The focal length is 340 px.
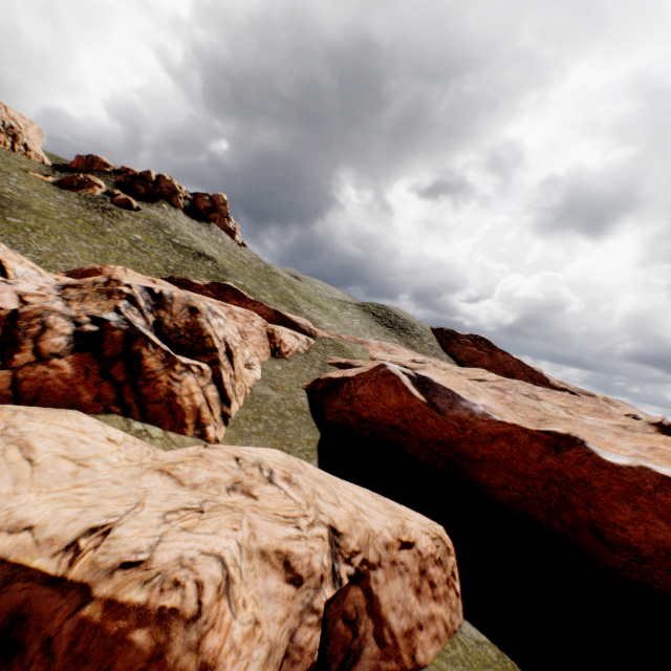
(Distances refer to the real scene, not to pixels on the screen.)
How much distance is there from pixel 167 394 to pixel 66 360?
13.5 ft

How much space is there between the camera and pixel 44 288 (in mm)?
15602

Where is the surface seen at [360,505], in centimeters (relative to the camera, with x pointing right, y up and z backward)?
(99, -684, -1347)

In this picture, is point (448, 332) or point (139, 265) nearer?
point (139, 265)

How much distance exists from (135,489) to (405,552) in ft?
32.2

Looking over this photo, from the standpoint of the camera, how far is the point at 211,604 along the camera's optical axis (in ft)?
23.6

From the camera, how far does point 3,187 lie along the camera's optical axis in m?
39.2

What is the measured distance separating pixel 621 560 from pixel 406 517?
45.2 feet

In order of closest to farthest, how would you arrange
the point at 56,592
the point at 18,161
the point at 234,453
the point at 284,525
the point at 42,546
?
the point at 56,592 → the point at 42,546 → the point at 284,525 → the point at 234,453 → the point at 18,161

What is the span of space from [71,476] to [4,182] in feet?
164

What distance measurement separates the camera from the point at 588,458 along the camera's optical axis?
17.7m

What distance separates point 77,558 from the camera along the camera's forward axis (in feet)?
24.0

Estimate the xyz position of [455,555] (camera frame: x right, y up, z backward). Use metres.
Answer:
(5.45, -9.97, -15.23)

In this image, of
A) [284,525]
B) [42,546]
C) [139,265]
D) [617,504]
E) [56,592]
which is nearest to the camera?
[56,592]

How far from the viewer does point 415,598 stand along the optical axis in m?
12.2

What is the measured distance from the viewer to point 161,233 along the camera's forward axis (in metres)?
50.8

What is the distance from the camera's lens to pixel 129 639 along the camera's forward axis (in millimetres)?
6219

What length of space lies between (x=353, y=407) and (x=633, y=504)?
15625mm

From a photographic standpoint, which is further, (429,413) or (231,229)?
(231,229)

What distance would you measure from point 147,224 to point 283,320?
3021cm

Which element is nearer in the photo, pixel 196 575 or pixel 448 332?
pixel 196 575

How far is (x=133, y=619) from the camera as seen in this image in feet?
21.1

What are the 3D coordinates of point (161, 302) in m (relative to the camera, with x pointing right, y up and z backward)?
(-9.50, 1.81, -18.38)
